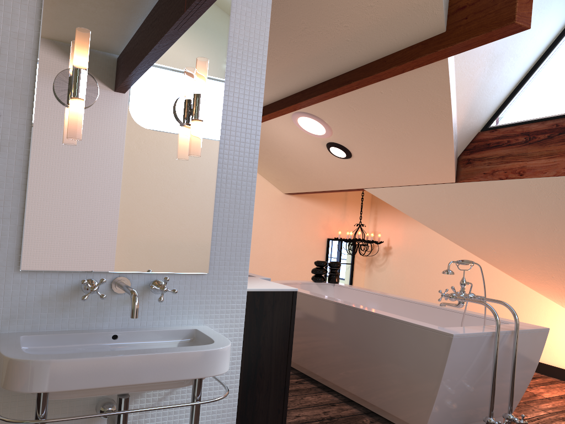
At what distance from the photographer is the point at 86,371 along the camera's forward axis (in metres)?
1.28

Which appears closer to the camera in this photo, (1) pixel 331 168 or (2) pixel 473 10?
(2) pixel 473 10

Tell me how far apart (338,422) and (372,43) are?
2197 mm

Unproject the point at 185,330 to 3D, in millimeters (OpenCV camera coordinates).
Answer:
(-337, 346, 1701)

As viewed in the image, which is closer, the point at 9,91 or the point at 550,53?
the point at 9,91

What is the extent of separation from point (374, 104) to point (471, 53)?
666 millimetres

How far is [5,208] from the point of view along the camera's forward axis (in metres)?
1.46

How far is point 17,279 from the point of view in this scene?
4.87 feet

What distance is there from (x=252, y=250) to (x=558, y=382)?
10.8 ft

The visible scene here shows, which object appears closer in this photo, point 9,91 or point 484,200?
point 9,91

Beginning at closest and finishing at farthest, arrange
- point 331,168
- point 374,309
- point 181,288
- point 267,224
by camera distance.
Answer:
point 181,288, point 374,309, point 331,168, point 267,224

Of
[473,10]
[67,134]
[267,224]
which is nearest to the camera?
[67,134]

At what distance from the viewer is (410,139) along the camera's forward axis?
11.3ft

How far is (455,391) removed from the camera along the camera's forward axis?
8.55ft

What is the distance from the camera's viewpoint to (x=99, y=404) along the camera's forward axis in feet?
5.23

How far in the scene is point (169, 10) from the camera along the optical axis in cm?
168

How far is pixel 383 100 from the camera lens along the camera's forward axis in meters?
3.16

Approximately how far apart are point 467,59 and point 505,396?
1971 mm

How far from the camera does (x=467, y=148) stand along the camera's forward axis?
11.7ft

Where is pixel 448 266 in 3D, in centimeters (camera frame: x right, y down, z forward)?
(95, 20, 281)

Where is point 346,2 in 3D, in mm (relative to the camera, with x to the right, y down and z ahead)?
(328, -1167, 2492)

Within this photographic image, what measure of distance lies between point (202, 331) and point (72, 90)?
87cm

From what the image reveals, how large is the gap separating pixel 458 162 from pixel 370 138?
67 centimetres
